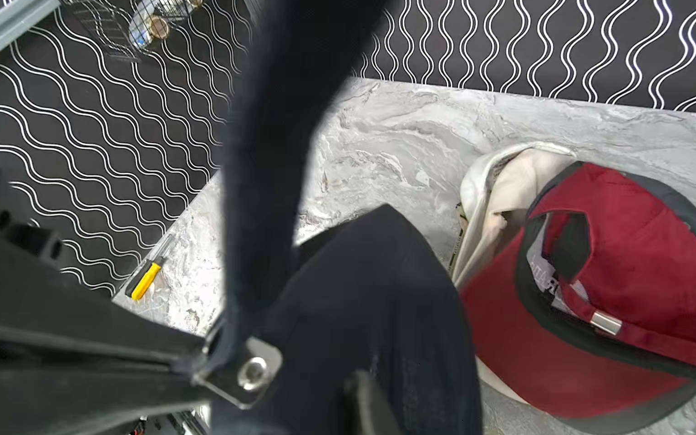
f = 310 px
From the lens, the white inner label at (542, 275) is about 349 mm away.
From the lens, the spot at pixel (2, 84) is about 442 mm away.
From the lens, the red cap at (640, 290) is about 324 mm away.
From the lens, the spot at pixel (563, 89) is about 566 mm away.
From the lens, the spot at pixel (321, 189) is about 599 mm away.
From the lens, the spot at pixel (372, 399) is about 81 mm away.
